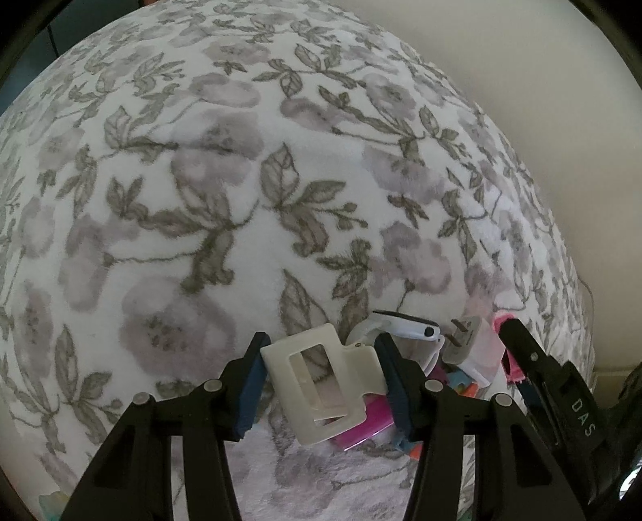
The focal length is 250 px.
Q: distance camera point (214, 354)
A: Approximately 118 millimeters.
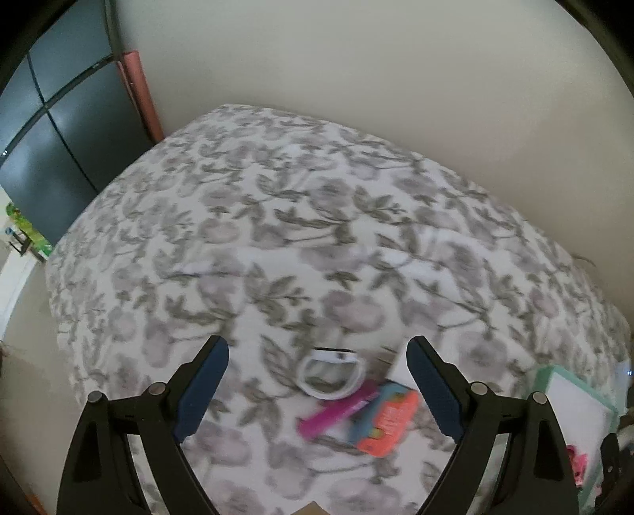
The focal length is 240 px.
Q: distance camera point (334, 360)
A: Approximately 197 millimeters.
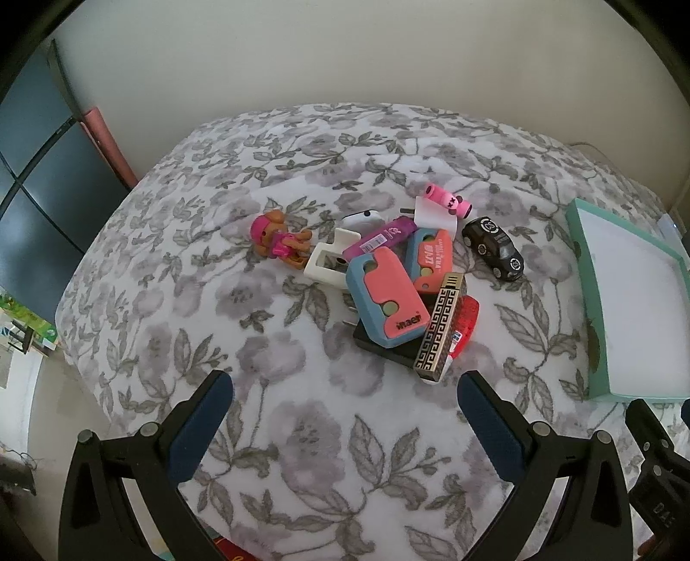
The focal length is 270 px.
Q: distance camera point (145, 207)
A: Approximately 406 millimeters.
